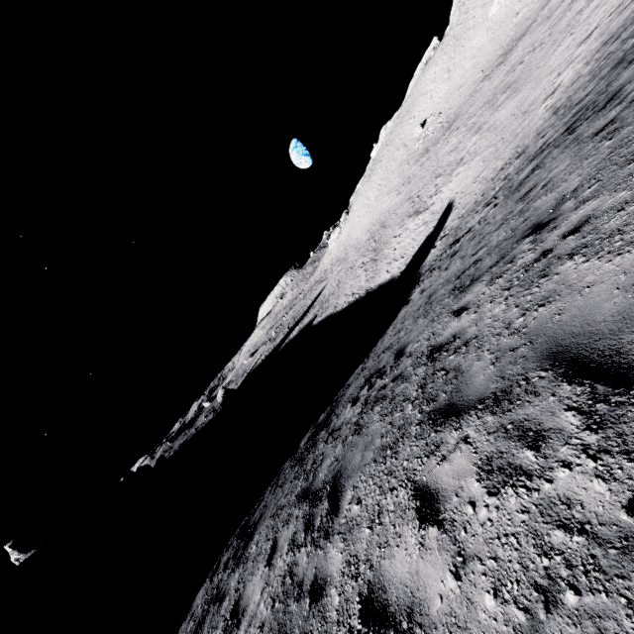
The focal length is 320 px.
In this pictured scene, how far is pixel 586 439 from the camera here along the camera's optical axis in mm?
2188

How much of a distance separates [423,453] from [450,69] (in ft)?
244

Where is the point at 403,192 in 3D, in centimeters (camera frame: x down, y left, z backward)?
(-2065, -1440, -5266)

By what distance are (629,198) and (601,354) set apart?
2487mm

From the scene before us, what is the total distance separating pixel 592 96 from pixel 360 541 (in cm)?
1376

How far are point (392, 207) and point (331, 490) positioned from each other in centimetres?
5511

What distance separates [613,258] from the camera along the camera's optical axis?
3223 millimetres

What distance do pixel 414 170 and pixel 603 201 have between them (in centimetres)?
5678

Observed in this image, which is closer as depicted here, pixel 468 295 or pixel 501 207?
pixel 468 295

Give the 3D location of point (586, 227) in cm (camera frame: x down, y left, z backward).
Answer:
(-117, -351, -412)

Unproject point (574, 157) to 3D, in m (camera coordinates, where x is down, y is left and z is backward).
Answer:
(-3.49, -5.61, -6.91)

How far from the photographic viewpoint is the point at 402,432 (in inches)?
183

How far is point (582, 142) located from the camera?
7.16 metres

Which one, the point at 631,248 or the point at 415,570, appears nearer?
the point at 415,570

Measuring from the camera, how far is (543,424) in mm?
2566

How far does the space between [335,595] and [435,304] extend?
7449mm

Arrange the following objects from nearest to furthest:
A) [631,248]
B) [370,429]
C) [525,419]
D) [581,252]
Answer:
[525,419]
[631,248]
[581,252]
[370,429]

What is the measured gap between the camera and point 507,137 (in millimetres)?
23688

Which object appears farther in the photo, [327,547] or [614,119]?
[614,119]

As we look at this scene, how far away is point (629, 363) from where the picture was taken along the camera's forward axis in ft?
7.43

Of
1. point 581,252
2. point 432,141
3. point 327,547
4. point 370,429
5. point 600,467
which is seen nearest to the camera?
point 600,467

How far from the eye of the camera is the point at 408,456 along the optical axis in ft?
13.1

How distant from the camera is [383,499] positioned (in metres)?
3.87
